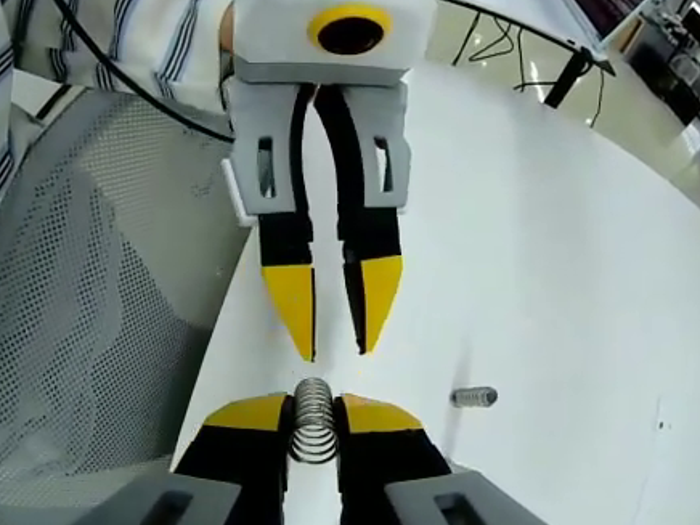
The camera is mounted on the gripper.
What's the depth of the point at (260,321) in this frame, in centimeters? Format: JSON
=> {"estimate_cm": 27.4}
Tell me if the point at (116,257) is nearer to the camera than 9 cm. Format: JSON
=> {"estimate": false}
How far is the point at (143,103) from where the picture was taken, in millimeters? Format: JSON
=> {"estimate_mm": 201}
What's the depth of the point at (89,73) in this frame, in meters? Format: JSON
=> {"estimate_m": 0.147}
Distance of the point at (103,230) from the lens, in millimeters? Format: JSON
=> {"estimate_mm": 208}
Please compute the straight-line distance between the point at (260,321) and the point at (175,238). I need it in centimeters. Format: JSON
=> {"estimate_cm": 10.6}
